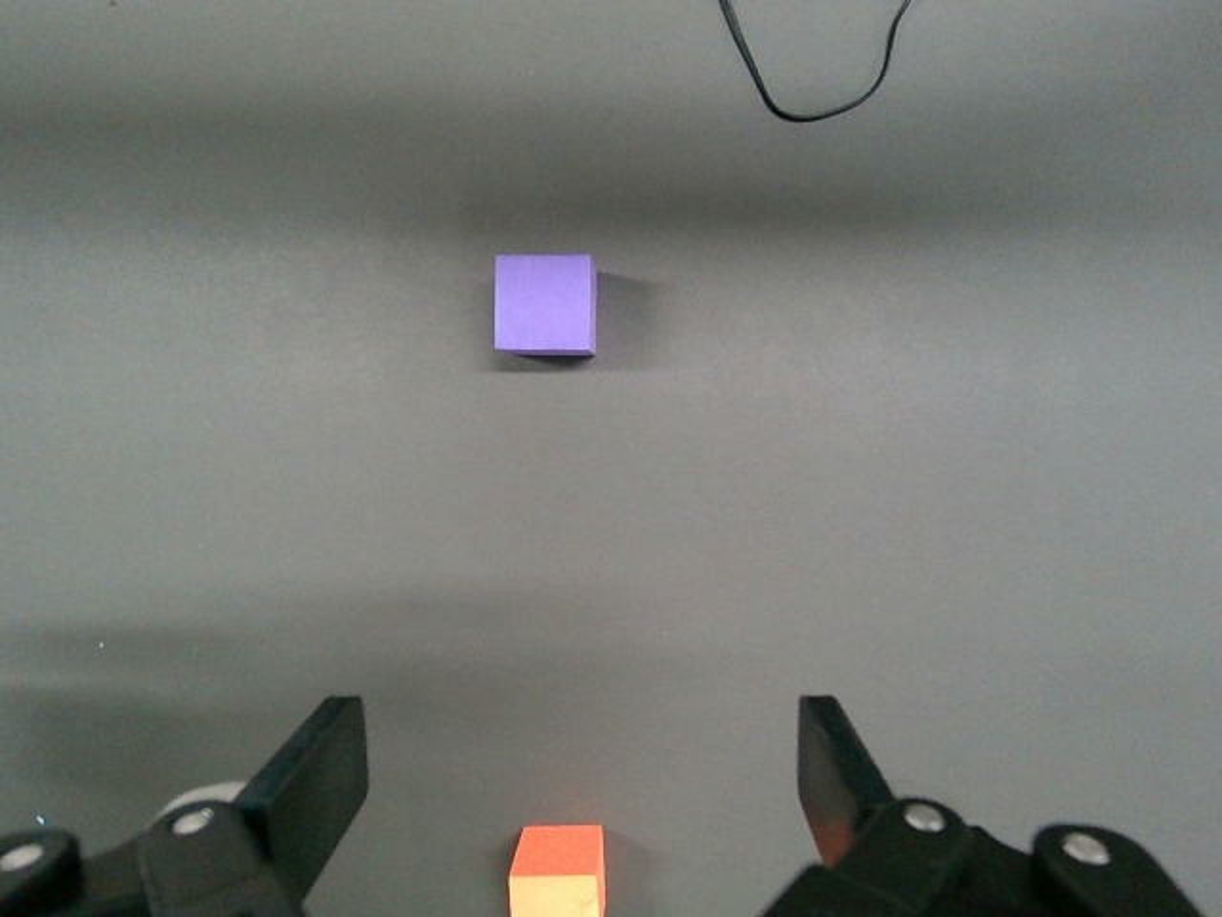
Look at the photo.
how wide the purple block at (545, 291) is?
roughly 6.2 cm

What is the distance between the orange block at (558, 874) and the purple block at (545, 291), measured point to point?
roughly 38.5 cm

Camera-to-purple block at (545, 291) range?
roughly 46.1 cm

